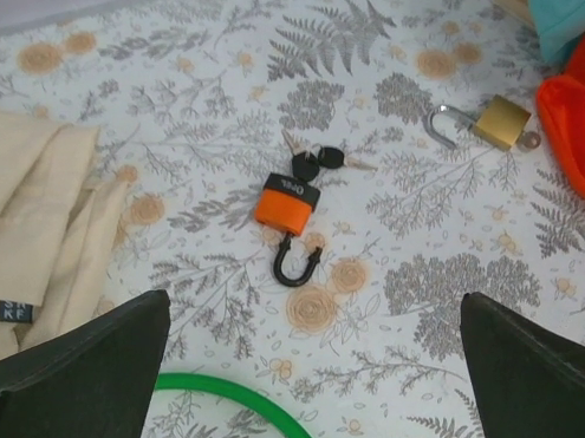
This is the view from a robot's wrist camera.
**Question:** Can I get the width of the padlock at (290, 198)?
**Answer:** 4.2 cm

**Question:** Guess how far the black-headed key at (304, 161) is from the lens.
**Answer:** 44.4 cm

